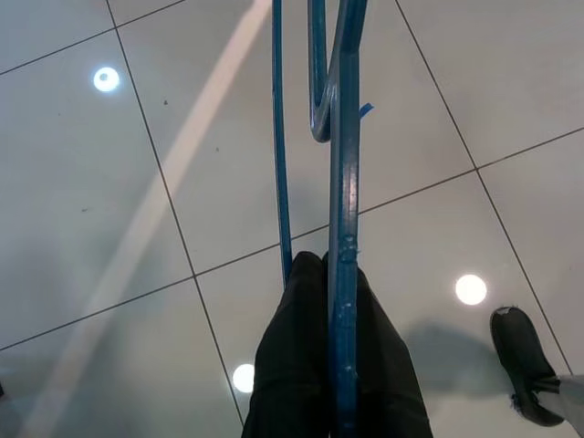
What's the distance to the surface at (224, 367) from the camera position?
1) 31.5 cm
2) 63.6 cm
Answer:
2
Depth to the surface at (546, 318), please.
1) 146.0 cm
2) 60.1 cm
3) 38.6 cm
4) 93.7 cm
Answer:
2
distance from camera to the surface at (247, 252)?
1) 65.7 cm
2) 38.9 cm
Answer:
1
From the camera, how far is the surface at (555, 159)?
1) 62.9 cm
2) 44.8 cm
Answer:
1
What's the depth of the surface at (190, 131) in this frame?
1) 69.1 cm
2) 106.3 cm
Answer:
1
